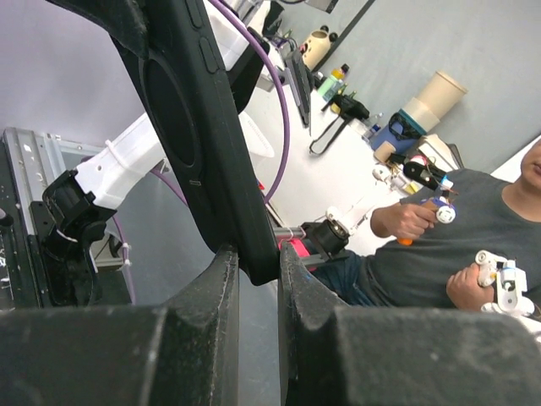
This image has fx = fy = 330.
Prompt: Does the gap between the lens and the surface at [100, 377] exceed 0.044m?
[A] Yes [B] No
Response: [B] No

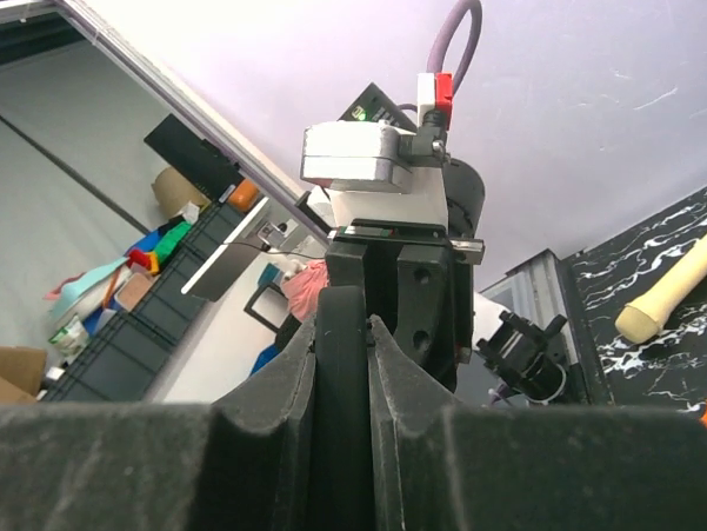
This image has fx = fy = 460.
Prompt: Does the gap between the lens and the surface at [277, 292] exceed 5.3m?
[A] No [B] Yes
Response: [A] No

